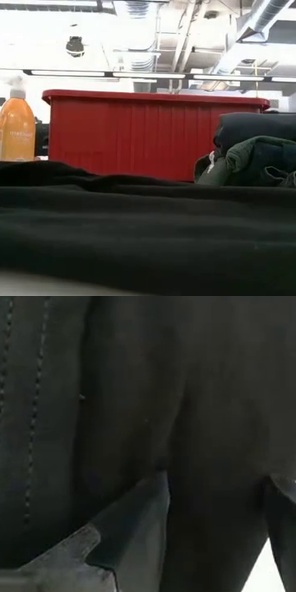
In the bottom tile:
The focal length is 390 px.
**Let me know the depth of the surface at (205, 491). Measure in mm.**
109 millimeters

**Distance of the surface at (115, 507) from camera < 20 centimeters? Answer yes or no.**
yes

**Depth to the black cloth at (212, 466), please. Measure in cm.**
10.7 centimeters

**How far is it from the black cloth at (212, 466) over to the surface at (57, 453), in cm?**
4.2 centimeters

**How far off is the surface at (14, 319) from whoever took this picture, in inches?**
3.5 inches

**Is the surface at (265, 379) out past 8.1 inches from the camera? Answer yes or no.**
no

